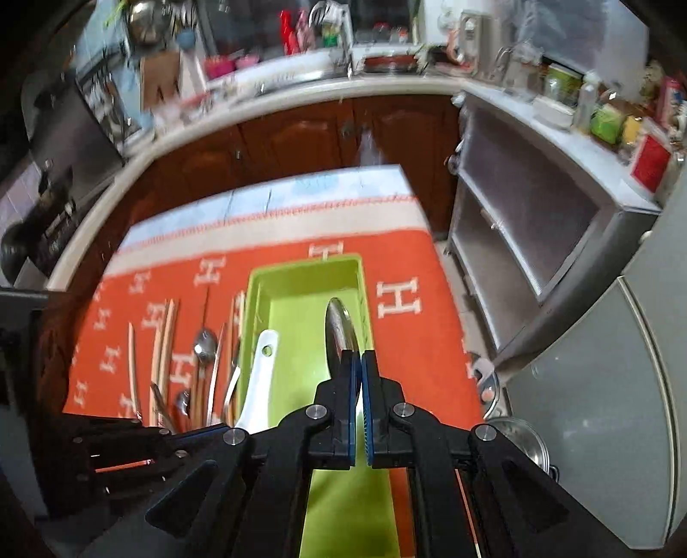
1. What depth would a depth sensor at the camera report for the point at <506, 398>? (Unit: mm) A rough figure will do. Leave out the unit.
715
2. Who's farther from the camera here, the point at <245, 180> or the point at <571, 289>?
point at <245, 180>
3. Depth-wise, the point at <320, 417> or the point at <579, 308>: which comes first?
point at <320, 417>
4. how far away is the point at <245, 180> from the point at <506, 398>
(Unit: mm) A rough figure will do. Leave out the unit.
1162
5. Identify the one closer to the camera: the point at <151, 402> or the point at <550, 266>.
point at <151, 402>
